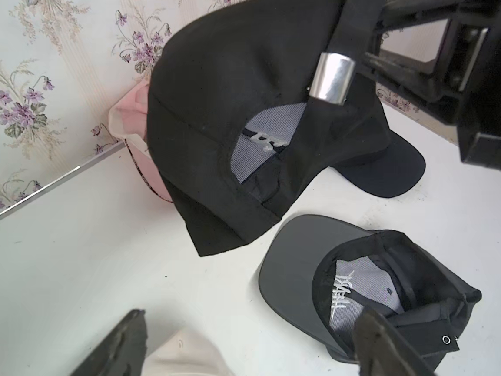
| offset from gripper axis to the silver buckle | right 3.8 cm and up 5.4 cm |
